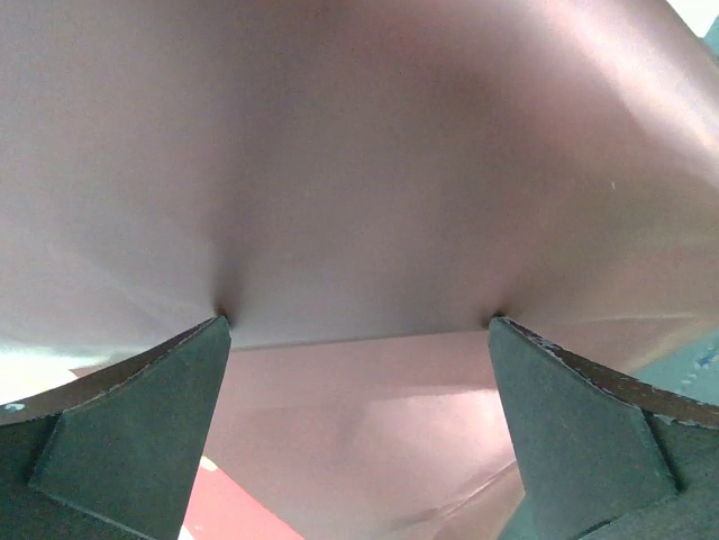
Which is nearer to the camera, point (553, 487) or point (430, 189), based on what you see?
point (553, 487)

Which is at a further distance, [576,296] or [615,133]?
[576,296]

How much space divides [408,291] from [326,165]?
0.056 metres

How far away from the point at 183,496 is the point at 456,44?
14.4cm

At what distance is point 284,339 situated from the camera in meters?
0.175

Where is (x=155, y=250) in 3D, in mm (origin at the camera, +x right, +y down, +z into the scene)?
(-74, -10, 158)

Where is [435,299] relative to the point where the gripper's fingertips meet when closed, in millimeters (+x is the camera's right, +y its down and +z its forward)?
(29, -8, 18)

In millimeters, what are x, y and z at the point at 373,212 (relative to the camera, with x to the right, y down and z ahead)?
(4, -22, 149)

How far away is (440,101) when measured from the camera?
0.133m

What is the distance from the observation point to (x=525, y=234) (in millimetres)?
153

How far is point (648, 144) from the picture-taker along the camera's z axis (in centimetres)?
13.7

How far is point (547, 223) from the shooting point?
0.494 feet

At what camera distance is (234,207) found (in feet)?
0.489

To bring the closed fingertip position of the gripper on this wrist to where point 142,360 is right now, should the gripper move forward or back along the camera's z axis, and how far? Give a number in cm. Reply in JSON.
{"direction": "back", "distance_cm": 4.7}

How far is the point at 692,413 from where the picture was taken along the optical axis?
6.8 centimetres

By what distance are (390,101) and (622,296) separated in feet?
0.374

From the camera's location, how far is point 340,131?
0.137 m

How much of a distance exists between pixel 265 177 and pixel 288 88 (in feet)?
0.094

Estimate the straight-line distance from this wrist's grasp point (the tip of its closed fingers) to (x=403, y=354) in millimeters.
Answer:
41

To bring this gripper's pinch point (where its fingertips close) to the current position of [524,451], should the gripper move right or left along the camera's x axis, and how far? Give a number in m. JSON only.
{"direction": "right", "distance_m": 0.045}

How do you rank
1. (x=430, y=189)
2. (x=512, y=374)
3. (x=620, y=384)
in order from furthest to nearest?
(x=430, y=189)
(x=512, y=374)
(x=620, y=384)

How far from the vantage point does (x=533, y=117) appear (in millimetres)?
135

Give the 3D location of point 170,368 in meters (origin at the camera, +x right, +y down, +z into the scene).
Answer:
(-0.046, 0.022, 0.105)

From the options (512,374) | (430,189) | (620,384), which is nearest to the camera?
(620,384)

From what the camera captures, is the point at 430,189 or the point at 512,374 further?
the point at 430,189

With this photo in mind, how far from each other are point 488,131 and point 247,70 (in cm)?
7.5

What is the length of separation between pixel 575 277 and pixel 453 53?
0.294ft
